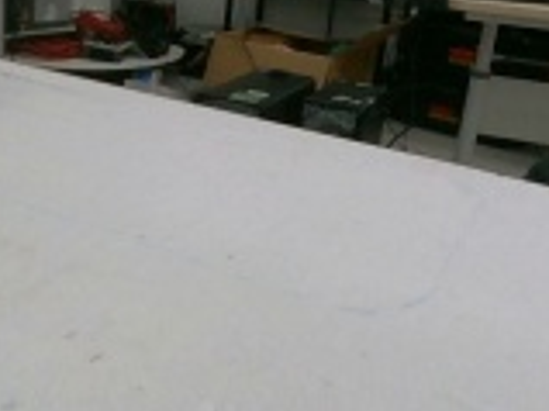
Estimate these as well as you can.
Input: Work out how far the spot at pixel <295, 12> is from the camera's viewpoint.
1: 332.0cm
2: 987.2cm
3: 192.5cm
4: 572.5cm
Output: 1
Input: Work out how far the spot at pixel <305, 347> is from the camera's viewpoint.
1: 24.9cm
2: 45.4cm
Output: 1
Input: Work out how far the spot at pixel <422, 284> is from the camera's viewpoint.
1: 30.2cm
2: 64.8cm
Output: 1
Input: Work out how far the spot at pixel <536, 243> is from the camera's viewpoint.
1: 19.7cm
2: 35.3cm
3: 63.2cm
Output: 2
Input: Work out how far the spot at pixel <101, 367> is from the camera's viewpoint.
1: 5.2cm
2: 22.3cm
3: 10.7cm
4: 46.2cm
Output: 2
Input: Work out how far the spot at pixel <543, 18> is from the camera's viewpoint.
1: 134.8cm
2: 243.6cm
Output: 1
Input: Kindly provide the distance between the spot at pixel <543, 18> and the spot at pixel <416, 129>.
1: 55.8cm
2: 92.0cm
3: 151.6cm
Output: 3
Input: For this image, determine the depth of the spot at pixel <416, 129>.
1: 164.7cm
2: 94.7cm
3: 286.3cm
4: 54.5cm
Output: 3
